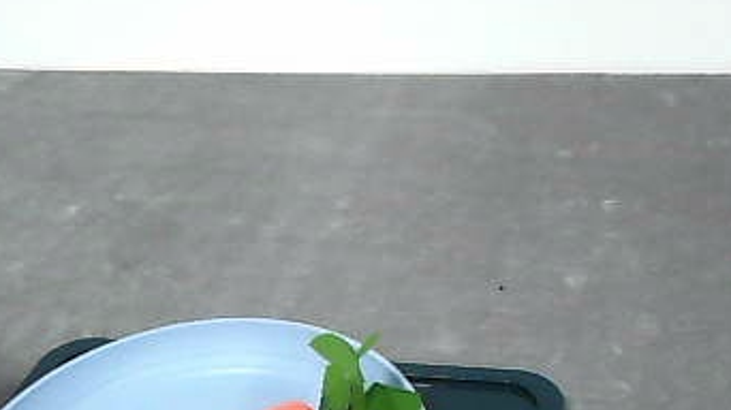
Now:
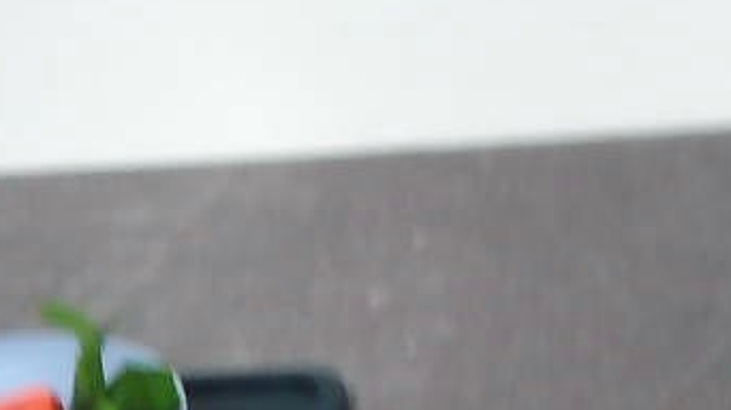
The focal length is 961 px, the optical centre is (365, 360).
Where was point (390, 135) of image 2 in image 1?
[565, 59]
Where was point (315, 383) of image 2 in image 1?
[534, 393]
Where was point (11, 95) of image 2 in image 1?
out of view
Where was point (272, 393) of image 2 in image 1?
[489, 394]
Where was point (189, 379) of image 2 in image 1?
[406, 369]
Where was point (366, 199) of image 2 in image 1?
[546, 143]
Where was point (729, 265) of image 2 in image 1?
out of view
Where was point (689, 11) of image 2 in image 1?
out of view
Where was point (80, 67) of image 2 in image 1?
out of view
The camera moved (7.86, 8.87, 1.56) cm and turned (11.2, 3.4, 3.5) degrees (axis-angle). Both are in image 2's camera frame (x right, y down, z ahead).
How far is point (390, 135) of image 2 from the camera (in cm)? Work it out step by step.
Same point in image 1: (565, 59)
Lens distortion: small
With the camera's turn undone = (565, 59) rotated by (-11.2, -3.4, -3.5) degrees = (487, 248)
Disparity in y = 248 - 135 = 113 px
Pixels from centre = 248 - 360 = -112 px
Depth = (focal length * move down - pixels from centre * move ahead) / disparity = (961 * 8.87 - (-112) * 1.56) / 113 = (8524.07 - (-174.72)) / 113 = 8698.79 / 113 = 77.0 cm
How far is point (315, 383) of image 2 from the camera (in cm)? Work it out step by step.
Same point in image 1: (534, 393)
Lens distortion: small
With the camera's turn undone = (534, 393) rotated by (-11.2, -3.4, -3.5) degrees = (487, 575)
Disparity in y = 575 - 383 = 192 px
Pixels from centre = 575 - 360 = 215 px
Depth = (focal length * move down - pixels from centre * move ahead) / disparity = (961 * 8.87 - 215 * 1.56) / 192 = (8524.07 - 335.4) / 192 = 8188.67 / 192 = 42.6 cm
